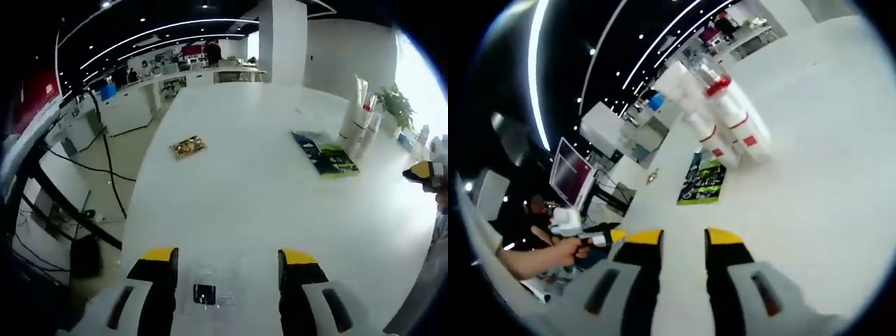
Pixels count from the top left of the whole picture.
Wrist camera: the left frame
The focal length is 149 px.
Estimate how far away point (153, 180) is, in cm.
22.8
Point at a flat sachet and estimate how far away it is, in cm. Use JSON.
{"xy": [325, 153], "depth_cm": 25.7}
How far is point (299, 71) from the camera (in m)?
1.871
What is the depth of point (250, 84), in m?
0.754
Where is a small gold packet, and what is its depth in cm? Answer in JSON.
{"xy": [188, 147], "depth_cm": 28.5}
